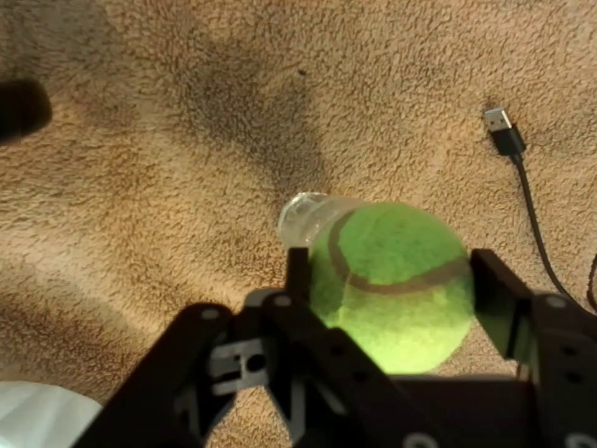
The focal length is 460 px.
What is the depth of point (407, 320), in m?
0.14
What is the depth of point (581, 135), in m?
0.28
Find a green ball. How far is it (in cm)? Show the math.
Location: (392, 284)
Opposite edges: (328, 227), (463, 337)
Size in pixels = √((463 - 328)² + (337 - 227)²) = 174 px
True size ≈ 5.7 cm
Distance from the camera = focal length × true size / size in pixels = 460 × 5.7 / 174 = 15.1 cm
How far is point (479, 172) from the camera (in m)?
0.27
